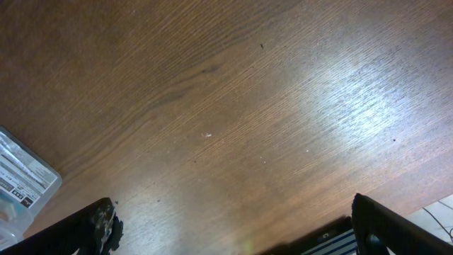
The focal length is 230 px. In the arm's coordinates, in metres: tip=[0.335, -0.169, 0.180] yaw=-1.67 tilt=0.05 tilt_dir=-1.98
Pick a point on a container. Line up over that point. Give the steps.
Container: pixel (30, 180)
Spot straight below the gripper: (218, 87)
Gap right in the image ≈ -0.220 m
Gap up in the image ≈ -0.098 m
Image right, in the arm's axes = (cos(yaw), sin(yaw)) = (cos(-1.67), sin(-1.67)) = (-0.099, -0.995)
Image up, in the arm's axes = (-sin(yaw), cos(yaw)) = (0.995, -0.099)
Move = gap right × image right + gap up × image up = -0.220 × (-0.099, -0.995) + (-0.098) × (0.995, -0.099) = (-0.076, 0.229) m
New position = tip + move = (0.335, -0.169) + (-0.076, 0.229) = (0.259, 0.060) m
Length of the move = √((-0.076)² + 0.229²) = 0.241 m
Lined up already (within 0.02 m)? 0.241 ≥ 0.02, so no
